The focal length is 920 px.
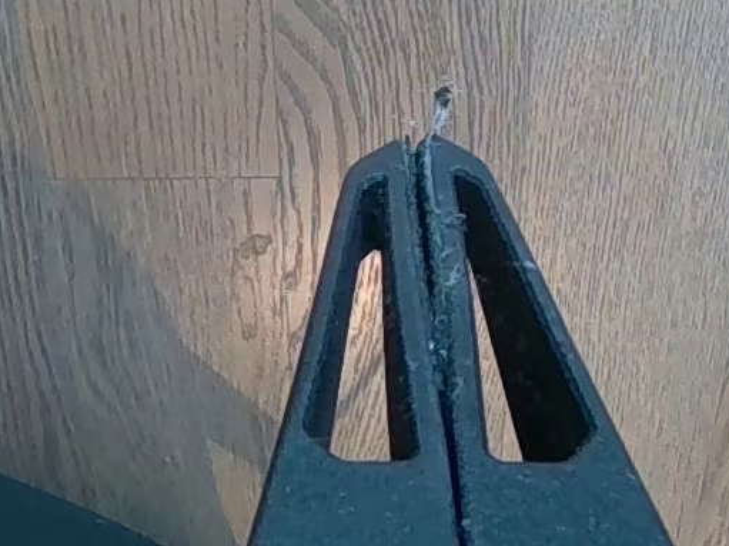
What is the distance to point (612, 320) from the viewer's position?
0.512 meters

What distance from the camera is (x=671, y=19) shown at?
1.429 ft

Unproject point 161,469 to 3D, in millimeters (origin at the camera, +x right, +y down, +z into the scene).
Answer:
(-126, 121, 570)

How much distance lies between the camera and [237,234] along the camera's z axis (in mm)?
494

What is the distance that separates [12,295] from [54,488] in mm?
137

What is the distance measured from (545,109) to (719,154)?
0.093 m

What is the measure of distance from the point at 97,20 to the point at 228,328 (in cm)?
18.3

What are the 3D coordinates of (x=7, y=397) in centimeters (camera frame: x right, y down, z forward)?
(-21.3, 7.4, 54.6)

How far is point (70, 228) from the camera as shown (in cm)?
49.3

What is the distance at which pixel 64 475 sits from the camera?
0.573 m

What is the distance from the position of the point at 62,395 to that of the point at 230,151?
189mm

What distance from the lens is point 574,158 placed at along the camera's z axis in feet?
1.541

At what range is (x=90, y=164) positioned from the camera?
0.475 meters

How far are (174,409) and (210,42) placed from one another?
0.223 metres

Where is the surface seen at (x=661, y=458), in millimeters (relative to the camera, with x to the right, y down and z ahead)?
(174, 109, 555)

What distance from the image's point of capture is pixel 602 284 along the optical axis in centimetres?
50.3

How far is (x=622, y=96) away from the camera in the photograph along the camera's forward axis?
45.4cm

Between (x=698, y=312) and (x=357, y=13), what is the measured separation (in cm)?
24.8
